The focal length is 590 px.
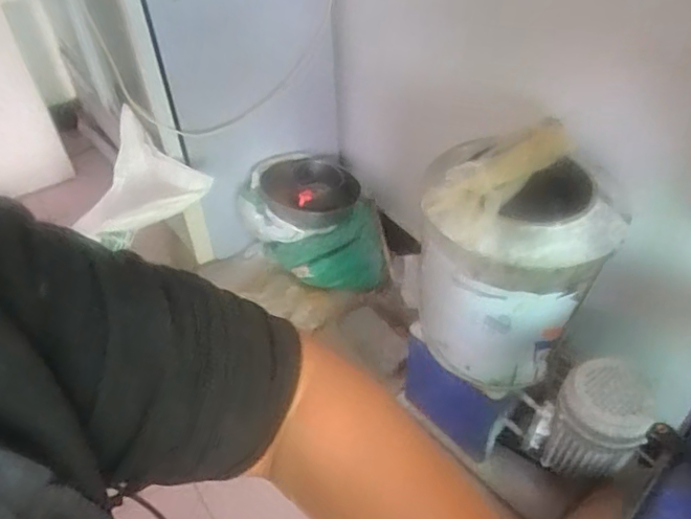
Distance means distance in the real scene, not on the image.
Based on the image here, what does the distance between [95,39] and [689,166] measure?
1.904 metres

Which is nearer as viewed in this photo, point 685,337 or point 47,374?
point 47,374

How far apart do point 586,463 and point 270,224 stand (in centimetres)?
113.5

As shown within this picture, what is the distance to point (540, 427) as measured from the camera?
4.199 feet

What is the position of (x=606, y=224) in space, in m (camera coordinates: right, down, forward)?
(0.436, -0.059, 0.977)

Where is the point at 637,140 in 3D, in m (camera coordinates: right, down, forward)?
(0.611, -0.249, 1.226)

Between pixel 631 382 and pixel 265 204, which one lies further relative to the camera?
pixel 265 204

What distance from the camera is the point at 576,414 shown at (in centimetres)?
117.0

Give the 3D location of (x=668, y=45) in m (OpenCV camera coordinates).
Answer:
(0.571, -0.379, 1.036)

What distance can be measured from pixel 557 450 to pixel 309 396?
1.089 m

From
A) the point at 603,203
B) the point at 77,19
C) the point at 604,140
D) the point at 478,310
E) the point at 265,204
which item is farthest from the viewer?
the point at 77,19

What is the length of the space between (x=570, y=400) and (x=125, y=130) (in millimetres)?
1693

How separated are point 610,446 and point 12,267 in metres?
1.180

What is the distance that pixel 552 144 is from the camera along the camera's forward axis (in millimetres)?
1044

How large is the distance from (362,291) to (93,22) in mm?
1312

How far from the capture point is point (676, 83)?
1081 mm

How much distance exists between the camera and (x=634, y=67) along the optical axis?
1135mm

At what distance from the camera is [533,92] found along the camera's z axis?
4.702ft

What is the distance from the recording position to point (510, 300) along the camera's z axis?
102.7 centimetres

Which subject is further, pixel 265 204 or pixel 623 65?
pixel 265 204

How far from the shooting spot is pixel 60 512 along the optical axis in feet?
0.682

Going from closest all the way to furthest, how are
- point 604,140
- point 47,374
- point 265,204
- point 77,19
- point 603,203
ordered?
point 47,374, point 603,203, point 604,140, point 265,204, point 77,19

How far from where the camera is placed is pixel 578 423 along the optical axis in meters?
1.173
